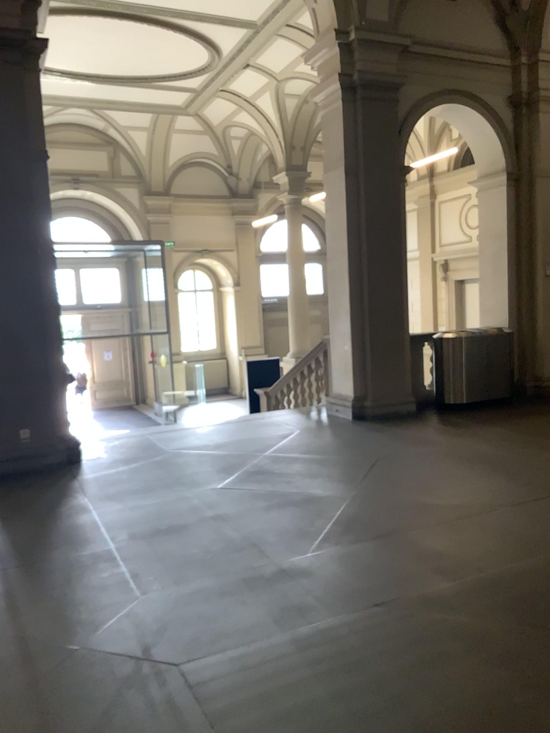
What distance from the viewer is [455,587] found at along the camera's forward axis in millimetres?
3182

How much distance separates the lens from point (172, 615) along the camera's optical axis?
3047mm

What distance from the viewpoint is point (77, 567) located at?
3.68 metres

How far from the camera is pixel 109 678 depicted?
2.57m

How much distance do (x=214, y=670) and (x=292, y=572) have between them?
0.97 metres

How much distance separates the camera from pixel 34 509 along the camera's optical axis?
15.7ft

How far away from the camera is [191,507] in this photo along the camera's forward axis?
15.5ft

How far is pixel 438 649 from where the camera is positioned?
263cm

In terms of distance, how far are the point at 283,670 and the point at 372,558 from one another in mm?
1183

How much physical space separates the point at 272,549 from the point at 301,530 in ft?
1.20

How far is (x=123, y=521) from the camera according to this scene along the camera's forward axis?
175 inches

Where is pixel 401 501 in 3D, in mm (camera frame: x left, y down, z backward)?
(-944, 1058, -4559)

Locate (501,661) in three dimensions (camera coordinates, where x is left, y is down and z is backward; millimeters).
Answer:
(-938, 1249, -2533)

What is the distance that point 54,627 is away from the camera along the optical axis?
2994 millimetres

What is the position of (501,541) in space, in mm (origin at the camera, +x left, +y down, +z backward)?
(-1382, 1110, -3734)
